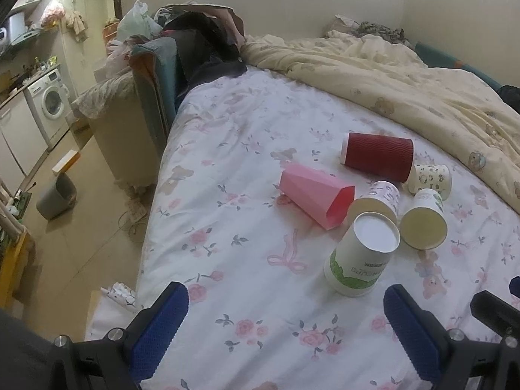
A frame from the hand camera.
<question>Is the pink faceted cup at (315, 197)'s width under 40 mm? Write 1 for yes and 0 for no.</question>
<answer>0</answer>
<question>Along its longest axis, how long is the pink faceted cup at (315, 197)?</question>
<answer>My estimate is 103 mm.</answer>
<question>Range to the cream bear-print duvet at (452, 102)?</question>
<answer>Somewhere near 573 mm.</answer>
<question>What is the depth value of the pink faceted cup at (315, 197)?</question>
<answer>Roughly 286 mm.</answer>
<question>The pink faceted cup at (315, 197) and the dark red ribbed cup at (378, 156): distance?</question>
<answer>About 161 mm apart.</answer>
